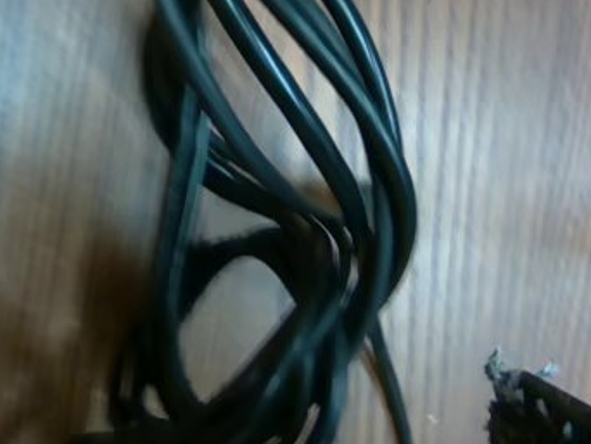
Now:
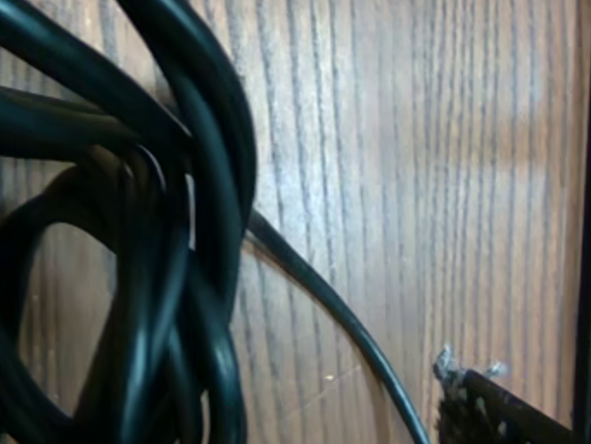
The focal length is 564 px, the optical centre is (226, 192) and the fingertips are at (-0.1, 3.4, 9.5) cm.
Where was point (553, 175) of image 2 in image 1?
out of view
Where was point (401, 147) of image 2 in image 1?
[520, 239]
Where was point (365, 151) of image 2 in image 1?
[489, 238]
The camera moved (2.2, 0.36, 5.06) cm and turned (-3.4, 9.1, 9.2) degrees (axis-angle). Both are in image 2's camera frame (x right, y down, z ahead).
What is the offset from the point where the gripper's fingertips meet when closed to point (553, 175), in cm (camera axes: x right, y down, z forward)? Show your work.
Same point in image 1: out of view, so can't triangulate
Estimated depth: about 21.6 cm
Right of the camera: about 12.7 cm
Down from the camera: about -0.7 cm
Offset = (right, down, depth) - fingertips = (12.7, -0.7, 21.6) - (-0.1, 3.4, 9.5) = (12.8, -4.1, 12.1) cm
Between the fingers? no
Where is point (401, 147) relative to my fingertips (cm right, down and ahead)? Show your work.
Same point in image 1: (520, 239)
Lens distortion: small
With the camera's turn undone = (520, 239) rotated by (3.4, -9.1, -9.2) degrees = (415, 166)
Parallax in y = 166 - 147 = 19 px
Pixels from centre = 166 - 192 = -26 px
Depth = (focal length * move down - pixels from centre * move ahead) / parallax = (564 * 0.36 - (-26) * 5.06) / 19 = (203.04 - (-131.56)) / 19 = 334.6 / 19 = 17.6 cm
Right of the camera = (x - centre x) * depth / focal length = (401 - 226) * 17.6 / 564 = 5.5 cm
Down from the camera = (y - centre y) * depth / focal length = (147 - 192) * 17.6 / 564 = -1.4 cm
Offset = (right, down, depth) - fingertips = (5.5, -1.4, 17.6) - (-0.1, 3.4, 9.5) = (5.6, -4.8, 8.1) cm
Between the fingers? no
